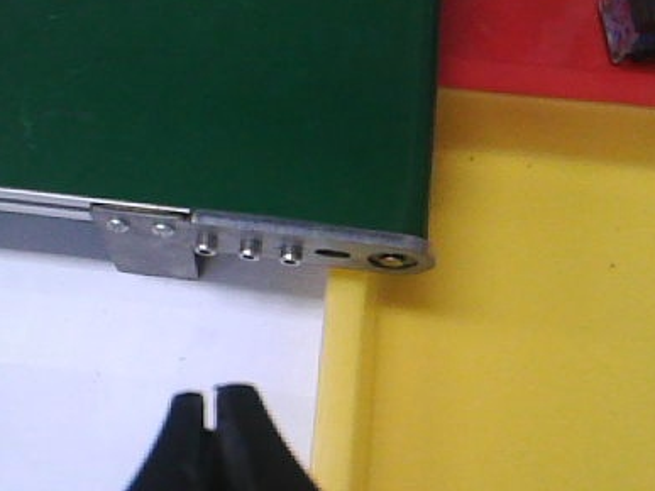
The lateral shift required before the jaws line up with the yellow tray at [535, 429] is 116 mm right.
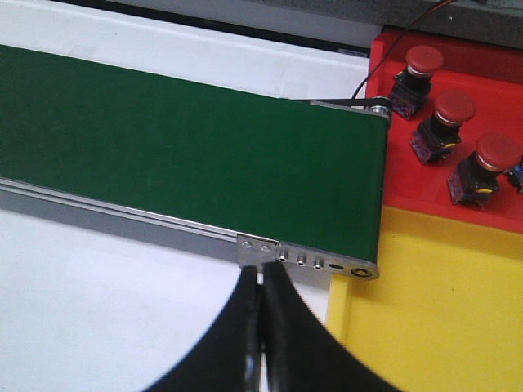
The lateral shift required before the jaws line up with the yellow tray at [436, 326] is 149 mm right.
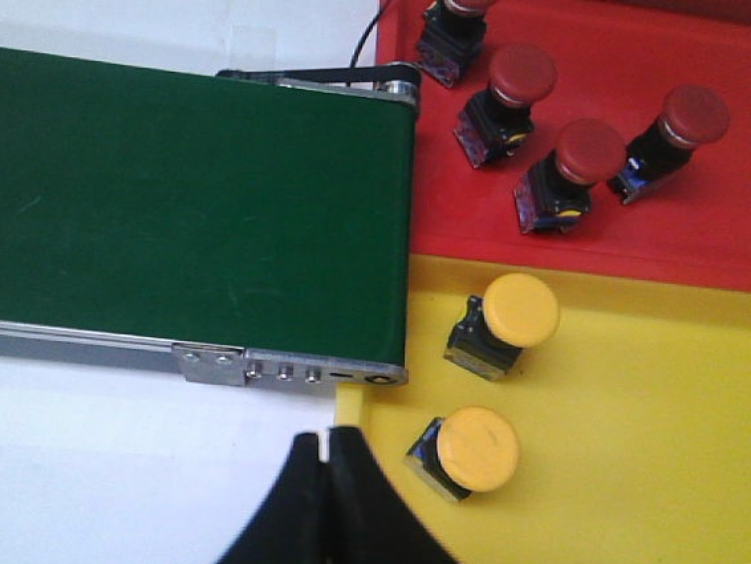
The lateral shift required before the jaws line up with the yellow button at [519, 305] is 92 mm right.
